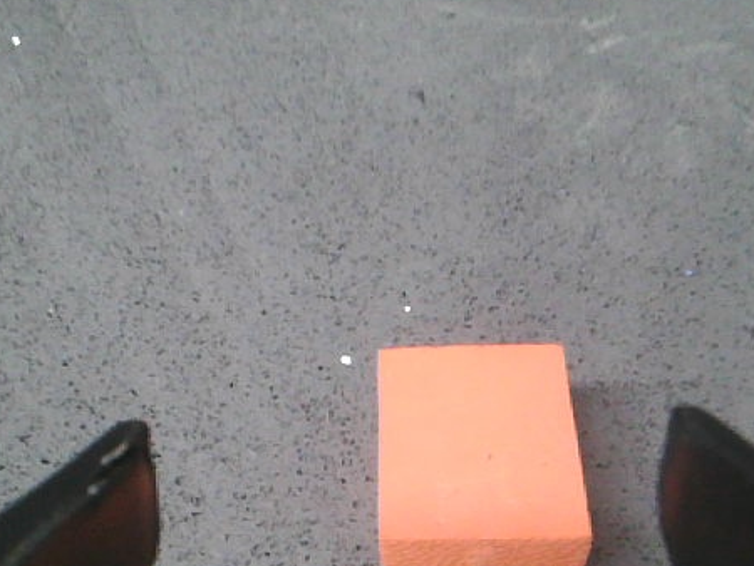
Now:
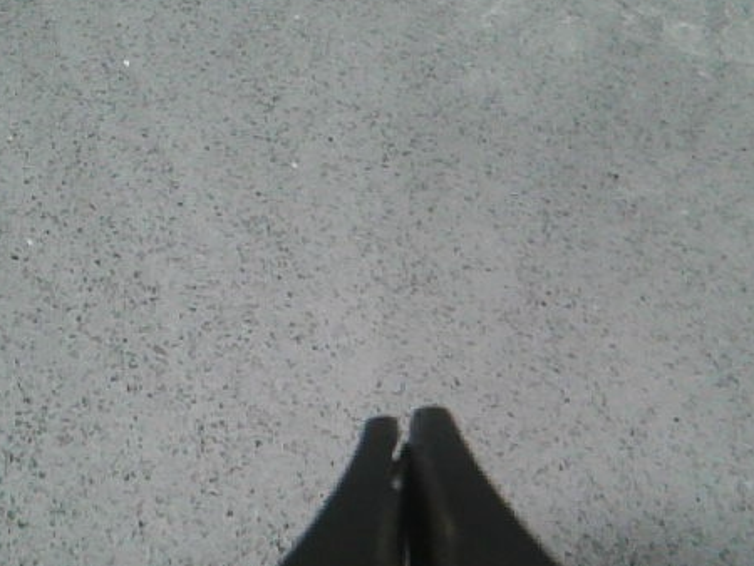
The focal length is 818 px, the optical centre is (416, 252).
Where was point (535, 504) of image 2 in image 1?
out of view
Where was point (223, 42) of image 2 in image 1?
[285, 182]
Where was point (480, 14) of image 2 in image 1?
[573, 130]
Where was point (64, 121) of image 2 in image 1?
[109, 287]
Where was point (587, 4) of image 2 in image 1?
[699, 110]
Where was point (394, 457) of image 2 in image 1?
on the gripper
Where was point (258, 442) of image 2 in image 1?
out of view
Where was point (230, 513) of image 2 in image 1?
out of view
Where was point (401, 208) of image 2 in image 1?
hidden
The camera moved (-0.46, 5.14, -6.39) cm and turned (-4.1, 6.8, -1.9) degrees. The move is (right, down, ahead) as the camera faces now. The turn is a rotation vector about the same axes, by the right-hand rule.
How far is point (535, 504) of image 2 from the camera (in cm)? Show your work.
Same point in image 1: out of view, so can't triangulate
Depth by eye ≈ 31.5 cm
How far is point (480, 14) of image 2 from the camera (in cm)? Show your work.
Same point in image 1: (573, 130)
Lens distortion: small
Without the rotation = (573, 130) rotated by (4.1, -6.8, 1.9) degrees = (480, 75)
Shift in y = 75 − 14 = 61 px
Pixels from centre = 75 − 252 = -177 px
Depth = (focal length × move down − pixels from centre × move ahead) / shift = (818 × 5.14 − (-177) × (-6.39)) / 61 = (4204.52 − 1131.03) / 61 = 3073.49 / 61 = 50.4 cm
